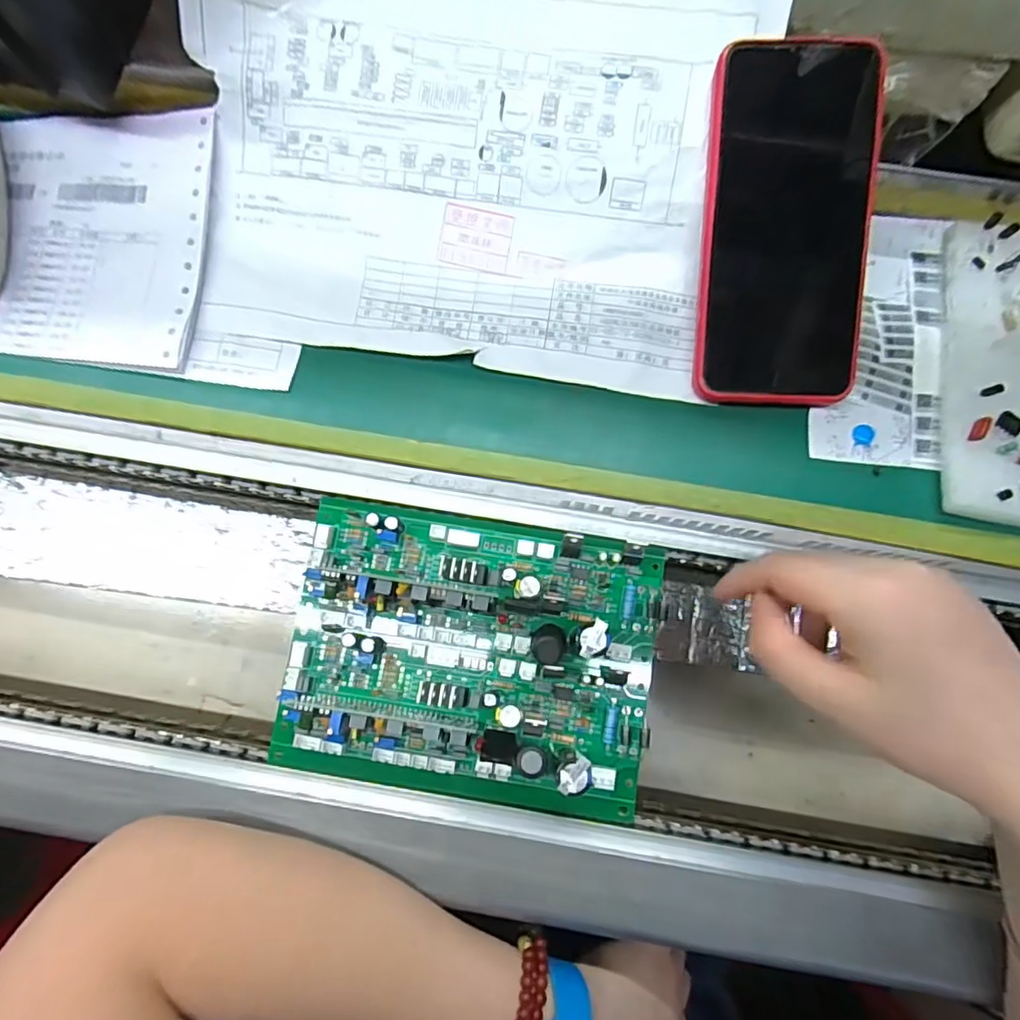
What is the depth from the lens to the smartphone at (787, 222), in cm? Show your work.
Edges: (801, 36), (778, 405)
Actual size parallel to the image plane ≈ 17.8 cm
Apparent size = √((801 − 778)² + (405 − 36)²) = 370 px
Focal length ≈ 580 px
Depth = focal length × actual size / apparent size = 580 × 17.8 / 370 = 27.9 cm
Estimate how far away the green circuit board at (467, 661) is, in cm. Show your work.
Edges: (293, 623), (651, 686)
Actual size parallel to the image plane ≈ 17.5 cm
Apparent size = √((651 − 293)² + (686 − 623)²) = 364 px
Depth = focal length × actual size / apparent size = 580 × 17.5 / 364 = 27.9 cm
